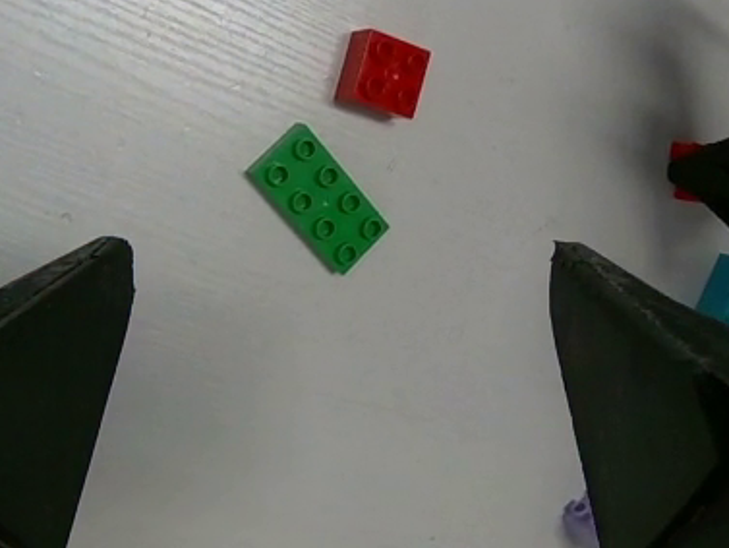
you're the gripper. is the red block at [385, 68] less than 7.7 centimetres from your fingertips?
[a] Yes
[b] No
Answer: [b] No
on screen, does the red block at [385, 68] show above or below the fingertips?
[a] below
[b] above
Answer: [b] above
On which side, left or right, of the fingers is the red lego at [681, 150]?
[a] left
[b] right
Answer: [b] right
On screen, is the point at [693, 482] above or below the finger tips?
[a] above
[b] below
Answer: [b] below
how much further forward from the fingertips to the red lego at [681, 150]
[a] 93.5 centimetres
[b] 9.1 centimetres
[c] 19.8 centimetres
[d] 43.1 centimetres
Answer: [c] 19.8 centimetres
